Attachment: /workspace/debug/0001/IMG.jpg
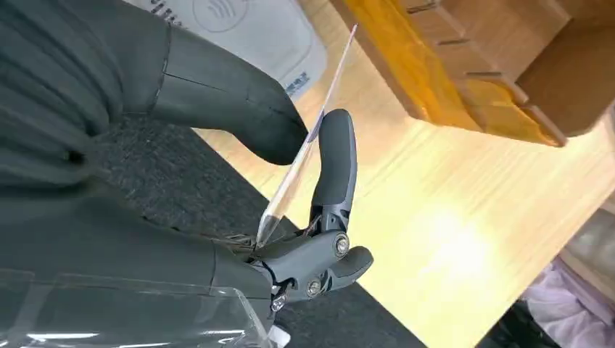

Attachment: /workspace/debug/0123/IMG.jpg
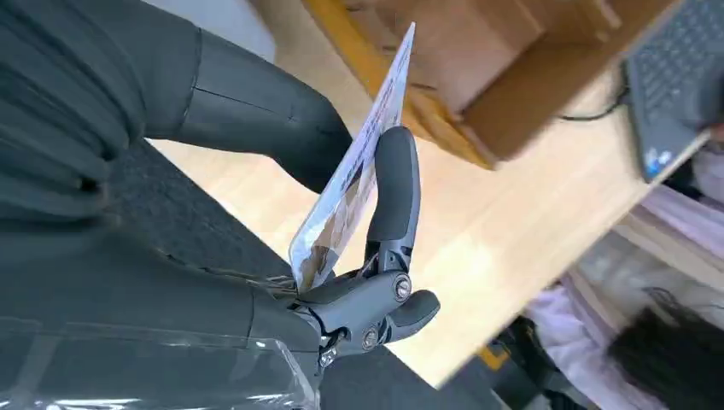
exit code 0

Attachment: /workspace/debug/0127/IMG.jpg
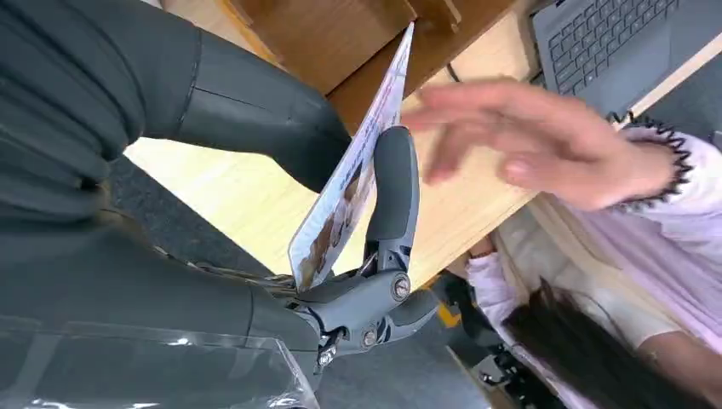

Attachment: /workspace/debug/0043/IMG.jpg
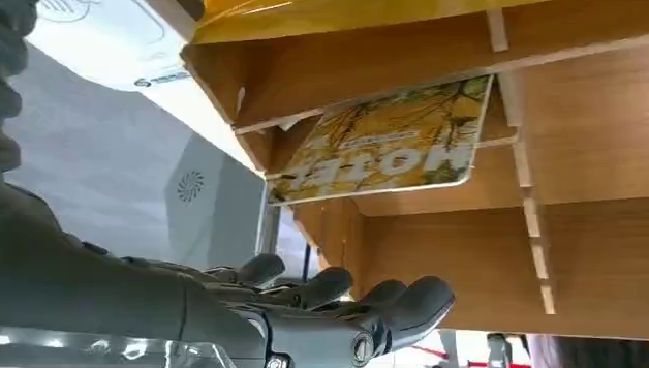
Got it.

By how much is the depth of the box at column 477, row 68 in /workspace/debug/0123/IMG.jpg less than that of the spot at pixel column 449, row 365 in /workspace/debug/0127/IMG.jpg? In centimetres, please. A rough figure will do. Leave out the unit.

222

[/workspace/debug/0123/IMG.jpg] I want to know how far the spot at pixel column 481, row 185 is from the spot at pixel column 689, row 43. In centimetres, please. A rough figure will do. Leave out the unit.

32

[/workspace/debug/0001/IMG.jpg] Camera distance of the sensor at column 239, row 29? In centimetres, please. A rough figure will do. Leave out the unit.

19

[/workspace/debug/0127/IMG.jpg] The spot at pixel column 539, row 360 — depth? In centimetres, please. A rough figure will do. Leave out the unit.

67

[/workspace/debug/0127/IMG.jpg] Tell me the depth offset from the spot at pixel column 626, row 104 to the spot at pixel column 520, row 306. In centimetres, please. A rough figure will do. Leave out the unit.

14

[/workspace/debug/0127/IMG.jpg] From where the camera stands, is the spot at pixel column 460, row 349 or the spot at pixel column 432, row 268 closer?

spot at pixel column 432, row 268

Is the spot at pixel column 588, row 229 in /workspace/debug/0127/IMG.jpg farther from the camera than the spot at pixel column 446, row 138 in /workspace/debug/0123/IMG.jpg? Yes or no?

Yes

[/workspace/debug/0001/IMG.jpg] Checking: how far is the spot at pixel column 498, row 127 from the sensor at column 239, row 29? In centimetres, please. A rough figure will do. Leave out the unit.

18

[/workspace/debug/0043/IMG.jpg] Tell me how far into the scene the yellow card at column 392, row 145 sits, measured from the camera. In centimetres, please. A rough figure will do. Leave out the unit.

11

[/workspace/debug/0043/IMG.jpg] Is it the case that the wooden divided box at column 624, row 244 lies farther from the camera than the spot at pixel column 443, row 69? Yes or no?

Yes

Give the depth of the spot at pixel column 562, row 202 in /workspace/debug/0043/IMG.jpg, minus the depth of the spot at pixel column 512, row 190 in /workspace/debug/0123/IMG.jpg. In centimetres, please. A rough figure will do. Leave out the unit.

-22

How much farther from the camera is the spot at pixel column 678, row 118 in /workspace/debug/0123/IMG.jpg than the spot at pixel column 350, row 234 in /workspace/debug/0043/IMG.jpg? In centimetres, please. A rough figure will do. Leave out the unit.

27

